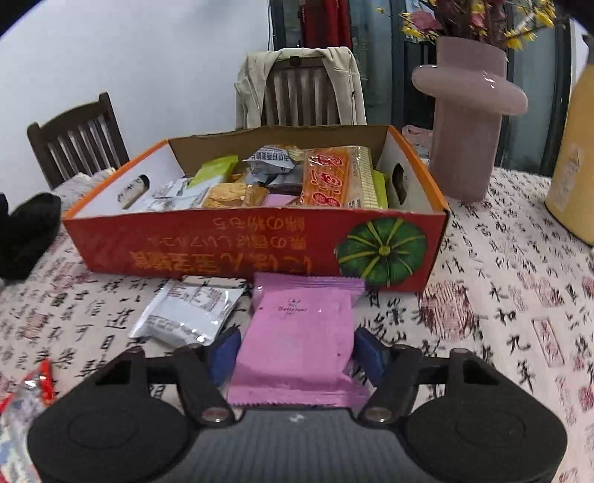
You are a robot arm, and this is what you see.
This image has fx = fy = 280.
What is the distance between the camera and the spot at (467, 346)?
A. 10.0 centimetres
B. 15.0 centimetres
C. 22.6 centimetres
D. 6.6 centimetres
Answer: B. 15.0 centimetres
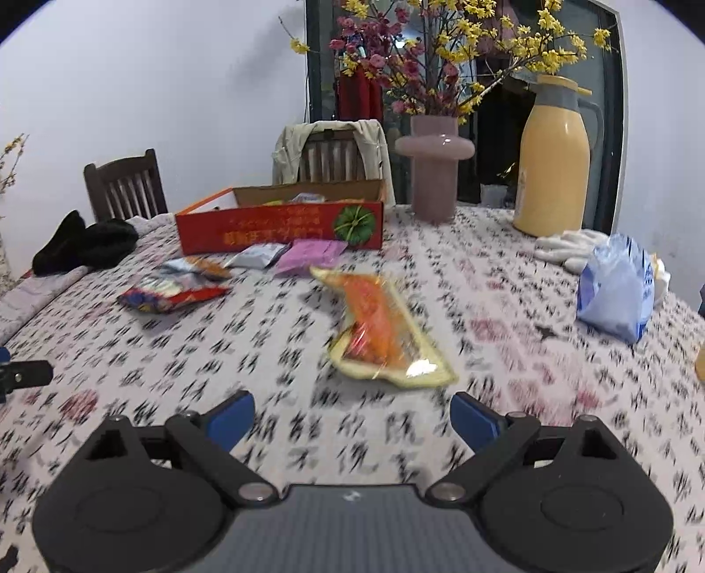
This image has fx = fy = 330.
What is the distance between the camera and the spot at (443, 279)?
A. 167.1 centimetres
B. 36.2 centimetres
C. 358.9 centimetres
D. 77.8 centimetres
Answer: B. 36.2 centimetres
